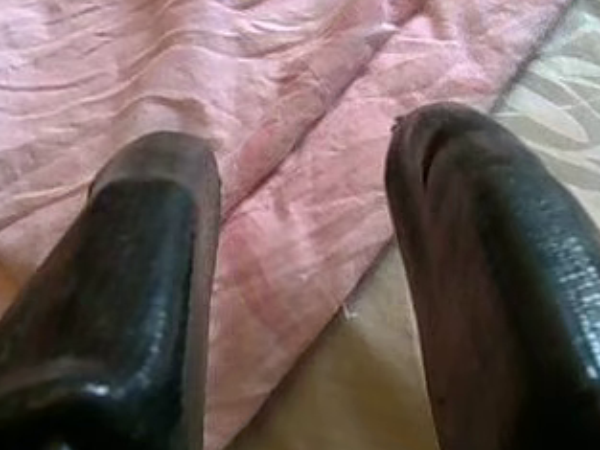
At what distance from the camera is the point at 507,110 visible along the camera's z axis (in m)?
0.29

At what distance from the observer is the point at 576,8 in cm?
31.8

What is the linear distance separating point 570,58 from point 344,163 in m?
0.11

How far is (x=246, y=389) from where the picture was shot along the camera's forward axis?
235mm

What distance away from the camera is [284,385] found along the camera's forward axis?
9.61 inches

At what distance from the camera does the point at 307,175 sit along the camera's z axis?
254mm

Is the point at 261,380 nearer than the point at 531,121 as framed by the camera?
Yes

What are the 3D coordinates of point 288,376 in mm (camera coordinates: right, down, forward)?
(-4, 49, 244)

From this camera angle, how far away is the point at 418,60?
27.8 centimetres

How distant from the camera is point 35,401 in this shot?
7.0 centimetres

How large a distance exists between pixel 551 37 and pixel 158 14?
0.503 ft

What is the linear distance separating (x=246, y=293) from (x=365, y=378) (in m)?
0.05

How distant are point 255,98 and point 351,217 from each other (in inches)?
2.17

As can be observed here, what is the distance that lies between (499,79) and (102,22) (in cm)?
14.6

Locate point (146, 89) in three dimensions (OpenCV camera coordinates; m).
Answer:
(-0.053, -0.046, 0.265)

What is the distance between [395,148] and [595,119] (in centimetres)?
20.5

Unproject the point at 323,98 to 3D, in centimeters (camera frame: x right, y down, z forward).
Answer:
(0.7, -4.4, 26.8)

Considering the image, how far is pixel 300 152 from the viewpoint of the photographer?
25.8 cm

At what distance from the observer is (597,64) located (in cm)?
30.3
